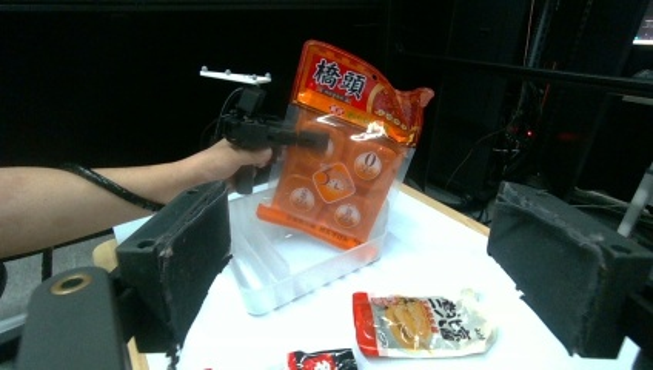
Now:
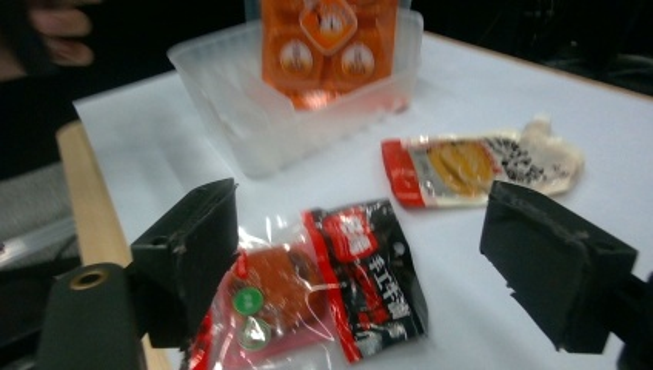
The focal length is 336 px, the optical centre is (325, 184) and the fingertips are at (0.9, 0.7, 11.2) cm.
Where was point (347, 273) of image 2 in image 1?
out of view
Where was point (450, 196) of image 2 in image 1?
[398, 348]
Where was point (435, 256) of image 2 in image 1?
out of view
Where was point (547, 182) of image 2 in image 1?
[470, 343]
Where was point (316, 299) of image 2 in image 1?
out of view
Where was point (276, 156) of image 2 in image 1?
[273, 301]
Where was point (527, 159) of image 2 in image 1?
[459, 320]
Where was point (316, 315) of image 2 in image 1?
out of view
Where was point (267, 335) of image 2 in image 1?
out of view
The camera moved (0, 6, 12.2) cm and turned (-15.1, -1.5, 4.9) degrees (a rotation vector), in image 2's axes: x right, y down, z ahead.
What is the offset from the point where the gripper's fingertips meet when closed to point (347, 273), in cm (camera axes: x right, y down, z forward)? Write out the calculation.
Same point in image 1: out of view, so can't triangulate
Estimated depth ~ 22.0 cm
Right of the camera = (x - centre x) * depth / focal length = (347 - 325) * 22.0 / 336 = 1.4 cm
Down from the camera = (y - centre y) * depth / focal length = (273 - 184) * 22.0 / 336 = 5.8 cm
From the fingertips = (right, down, depth) - fingertips = (1.4, 5.8, 22.0) - (0.9, 0.7, 11.2) = (0.5, 5.1, 10.8) cm
Between the fingers? no
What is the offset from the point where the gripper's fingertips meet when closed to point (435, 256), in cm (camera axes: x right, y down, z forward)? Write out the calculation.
Same point in image 1: out of view, so can't triangulate
Estimated depth ~ 23.8 cm
Right of the camera = (x - centre x) * depth / focal length = (435 - 325) * 23.8 / 336 = 7.8 cm
Down from the camera = (y - centre y) * depth / focal length = (256 - 184) * 23.8 / 336 = 5.1 cm
From the fingertips = (right, down, depth) - fingertips = (7.8, 5.1, 23.8) - (0.9, 0.7, 11.2) = (6.9, 4.4, 12.6) cm
Between the fingers? no
